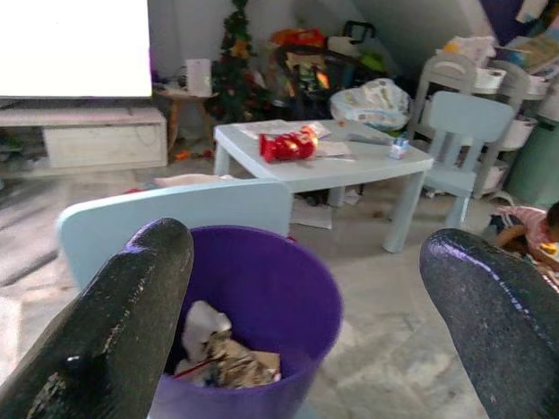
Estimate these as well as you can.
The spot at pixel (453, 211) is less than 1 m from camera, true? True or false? false
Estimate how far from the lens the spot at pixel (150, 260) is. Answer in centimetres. Maybe 7.4 cm.
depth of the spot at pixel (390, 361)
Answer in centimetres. The spot at pixel (390, 361) sits about 114.1 cm away.
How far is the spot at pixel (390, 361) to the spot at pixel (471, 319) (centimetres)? Estimated: 119.7 cm.
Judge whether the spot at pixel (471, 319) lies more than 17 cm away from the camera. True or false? false
